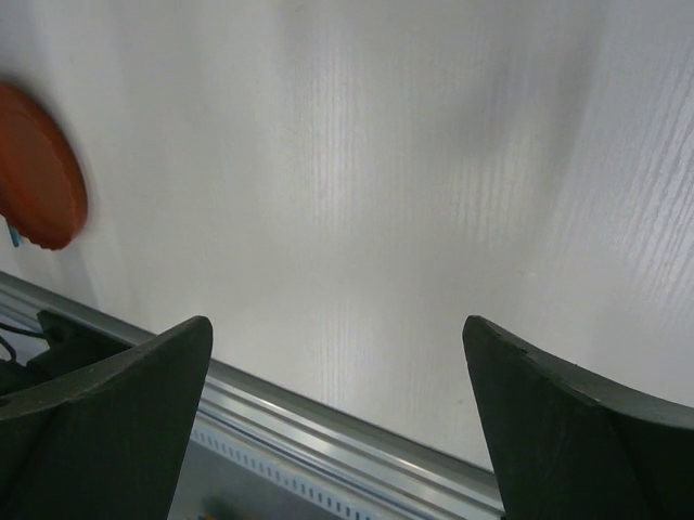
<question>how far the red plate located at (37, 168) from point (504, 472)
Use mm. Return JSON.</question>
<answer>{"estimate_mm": 499}</answer>
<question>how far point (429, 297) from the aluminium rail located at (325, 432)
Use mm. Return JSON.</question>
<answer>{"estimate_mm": 196}</answer>
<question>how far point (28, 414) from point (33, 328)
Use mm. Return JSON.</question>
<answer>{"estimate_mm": 696}</answer>
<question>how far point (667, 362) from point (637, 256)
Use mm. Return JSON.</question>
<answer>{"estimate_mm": 66}</answer>
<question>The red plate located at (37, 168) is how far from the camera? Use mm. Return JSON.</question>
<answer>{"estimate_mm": 427}</answer>
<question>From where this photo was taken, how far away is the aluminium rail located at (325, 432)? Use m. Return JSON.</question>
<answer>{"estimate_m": 0.396}</answer>
